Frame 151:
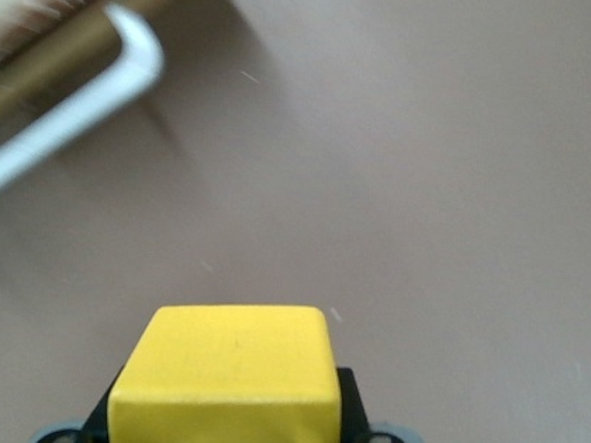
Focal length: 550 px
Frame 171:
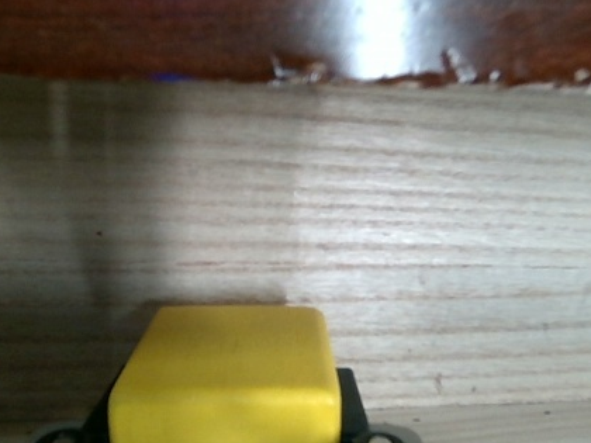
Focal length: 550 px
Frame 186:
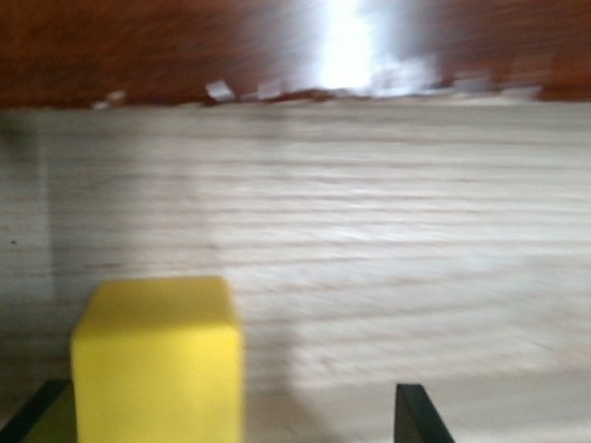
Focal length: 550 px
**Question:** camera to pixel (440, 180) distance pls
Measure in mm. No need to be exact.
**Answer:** ~219 millimetres.

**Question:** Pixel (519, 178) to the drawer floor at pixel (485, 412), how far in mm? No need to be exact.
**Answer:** ~95 millimetres.

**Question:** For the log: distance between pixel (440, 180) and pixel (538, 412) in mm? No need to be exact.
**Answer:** ~100 millimetres.

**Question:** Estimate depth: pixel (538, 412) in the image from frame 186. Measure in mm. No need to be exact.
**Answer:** ~221 millimetres.

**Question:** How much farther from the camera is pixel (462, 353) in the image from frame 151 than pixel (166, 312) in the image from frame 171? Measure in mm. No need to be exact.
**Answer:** 267 millimetres.

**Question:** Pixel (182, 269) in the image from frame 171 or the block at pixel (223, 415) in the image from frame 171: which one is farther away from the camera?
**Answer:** Pixel (182, 269) in the image from frame 171.

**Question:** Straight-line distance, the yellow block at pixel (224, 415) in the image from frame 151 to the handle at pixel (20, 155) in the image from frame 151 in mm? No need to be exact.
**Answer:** ~217 millimetres.

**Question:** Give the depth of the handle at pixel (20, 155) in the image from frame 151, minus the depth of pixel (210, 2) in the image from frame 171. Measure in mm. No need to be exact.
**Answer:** 192 millimetres.

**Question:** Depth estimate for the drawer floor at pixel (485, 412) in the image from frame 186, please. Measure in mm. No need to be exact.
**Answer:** ~218 millimetres.

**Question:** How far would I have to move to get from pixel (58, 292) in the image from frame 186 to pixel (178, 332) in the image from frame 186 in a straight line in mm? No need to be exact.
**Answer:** ~70 millimetres.

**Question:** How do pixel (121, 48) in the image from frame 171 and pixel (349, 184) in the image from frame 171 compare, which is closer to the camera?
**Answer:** Pixel (121, 48) in the image from frame 171.

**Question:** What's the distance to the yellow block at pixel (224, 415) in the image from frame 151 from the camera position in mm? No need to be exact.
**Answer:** ~107 millimetres.

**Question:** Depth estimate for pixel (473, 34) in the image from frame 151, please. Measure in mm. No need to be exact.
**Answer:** ~396 millimetres.

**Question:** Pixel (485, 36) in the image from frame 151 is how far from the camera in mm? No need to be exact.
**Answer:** ~397 millimetres.

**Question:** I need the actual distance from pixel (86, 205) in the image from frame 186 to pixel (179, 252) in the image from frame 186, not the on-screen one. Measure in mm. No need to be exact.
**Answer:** ~38 millimetres.

